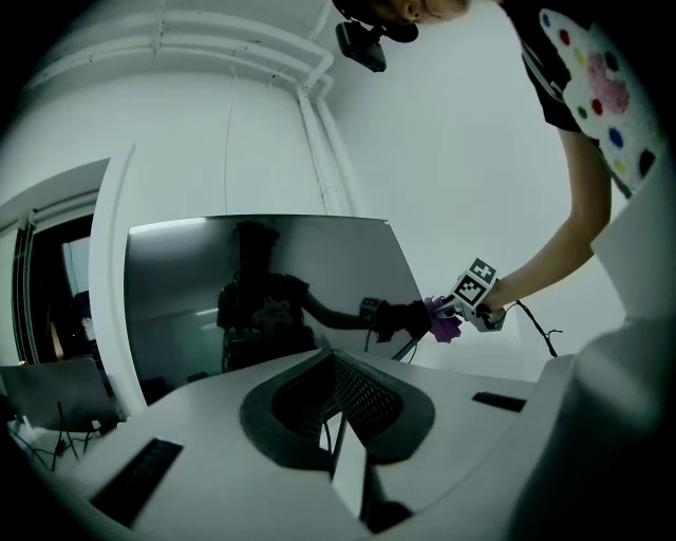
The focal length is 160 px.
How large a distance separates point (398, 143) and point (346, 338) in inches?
47.18

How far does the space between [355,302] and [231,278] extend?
0.23m

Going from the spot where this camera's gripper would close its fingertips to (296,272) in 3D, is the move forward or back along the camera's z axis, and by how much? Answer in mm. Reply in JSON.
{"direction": "forward", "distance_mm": 159}

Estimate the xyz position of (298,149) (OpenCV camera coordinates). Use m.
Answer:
(-0.225, -0.736, 0.828)

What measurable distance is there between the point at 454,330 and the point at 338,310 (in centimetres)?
34.3

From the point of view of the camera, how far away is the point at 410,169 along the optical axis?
2.773 ft

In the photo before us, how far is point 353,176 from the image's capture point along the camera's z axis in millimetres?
1001

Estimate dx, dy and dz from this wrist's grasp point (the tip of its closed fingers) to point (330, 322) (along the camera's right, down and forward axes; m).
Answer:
(-0.017, 0.040, 0.160)

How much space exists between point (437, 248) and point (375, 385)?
0.97 metres

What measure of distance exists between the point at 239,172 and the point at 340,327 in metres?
0.79

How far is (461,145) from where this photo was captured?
64.6cm

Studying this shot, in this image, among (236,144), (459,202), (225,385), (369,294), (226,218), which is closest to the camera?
(225,385)

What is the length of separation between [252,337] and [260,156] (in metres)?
0.88

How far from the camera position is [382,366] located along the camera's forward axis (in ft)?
0.26

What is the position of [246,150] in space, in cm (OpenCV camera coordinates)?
(-44.9, -60.5, 63.6)

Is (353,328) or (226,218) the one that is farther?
(353,328)

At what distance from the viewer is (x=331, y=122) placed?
1040 mm

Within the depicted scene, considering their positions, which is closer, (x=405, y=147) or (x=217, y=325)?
(x=217, y=325)

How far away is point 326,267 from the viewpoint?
1.001ft

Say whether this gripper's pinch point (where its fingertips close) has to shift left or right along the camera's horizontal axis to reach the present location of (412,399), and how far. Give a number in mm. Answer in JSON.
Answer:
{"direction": "right", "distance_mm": 24}

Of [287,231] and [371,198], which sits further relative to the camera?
[371,198]

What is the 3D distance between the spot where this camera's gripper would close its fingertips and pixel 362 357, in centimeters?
1.9

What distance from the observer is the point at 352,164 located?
1035mm

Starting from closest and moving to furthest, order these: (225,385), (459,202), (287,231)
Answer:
(225,385) → (287,231) → (459,202)

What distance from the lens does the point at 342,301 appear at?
11.76 inches

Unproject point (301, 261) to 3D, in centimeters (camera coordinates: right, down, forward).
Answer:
(-6.0, -1.4, 28.1)

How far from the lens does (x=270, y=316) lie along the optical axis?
0.679 feet
